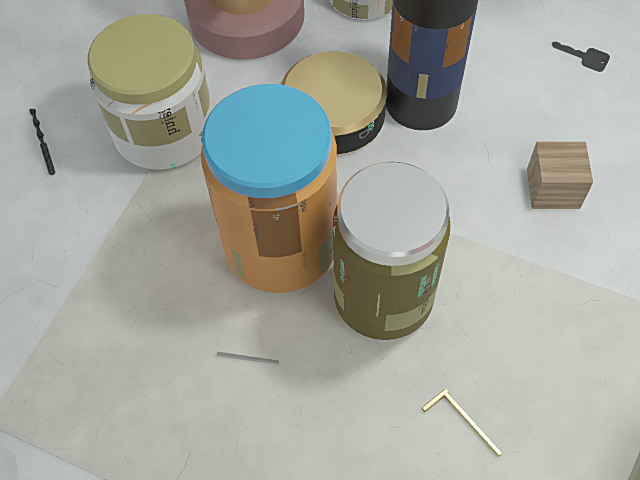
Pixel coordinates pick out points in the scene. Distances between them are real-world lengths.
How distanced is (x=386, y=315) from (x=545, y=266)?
0.14 meters

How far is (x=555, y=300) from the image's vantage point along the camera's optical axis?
0.58 metres

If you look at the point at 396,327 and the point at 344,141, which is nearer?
the point at 396,327

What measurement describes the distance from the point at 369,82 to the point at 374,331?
20.7cm

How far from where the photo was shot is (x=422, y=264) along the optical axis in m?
0.48

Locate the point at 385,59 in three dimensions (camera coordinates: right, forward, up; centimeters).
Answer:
(5.6, 69.7, 15.6)

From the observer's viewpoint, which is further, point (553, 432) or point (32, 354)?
point (32, 354)

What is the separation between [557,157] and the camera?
599mm

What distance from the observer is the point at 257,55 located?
0.69m

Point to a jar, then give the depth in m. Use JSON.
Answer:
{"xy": [389, 248], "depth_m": 0.463}

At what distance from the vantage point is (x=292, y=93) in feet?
1.64

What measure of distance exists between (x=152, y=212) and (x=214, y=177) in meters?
0.15

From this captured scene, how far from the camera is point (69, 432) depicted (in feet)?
1.78

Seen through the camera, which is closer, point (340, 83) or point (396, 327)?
point (396, 327)

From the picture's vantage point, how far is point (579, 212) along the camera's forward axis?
618 mm

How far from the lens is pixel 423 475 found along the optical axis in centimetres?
52.2

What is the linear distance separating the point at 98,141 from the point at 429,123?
270 millimetres

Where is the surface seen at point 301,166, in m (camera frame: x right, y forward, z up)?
(-0.011, 0.472, 0.043)
